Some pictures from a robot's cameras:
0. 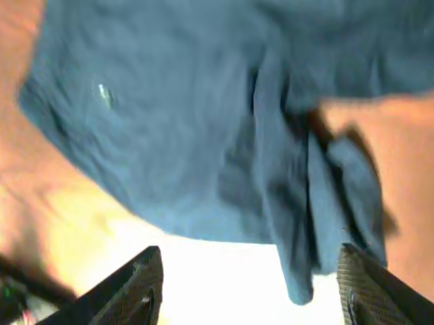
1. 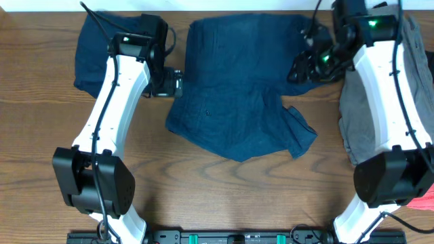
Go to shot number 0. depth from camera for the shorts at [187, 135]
Around 32.3 cm
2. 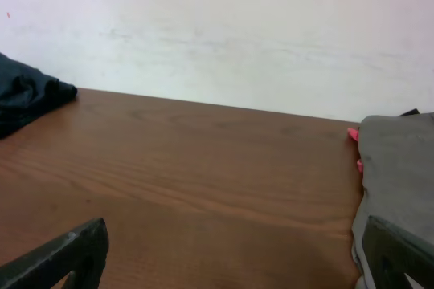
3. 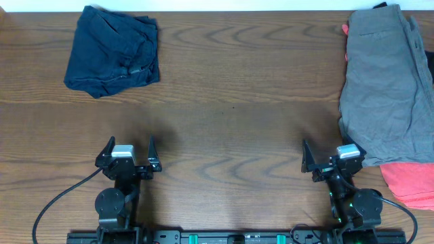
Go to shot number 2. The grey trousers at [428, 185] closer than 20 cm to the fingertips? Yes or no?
No
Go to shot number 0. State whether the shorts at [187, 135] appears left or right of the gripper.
Left
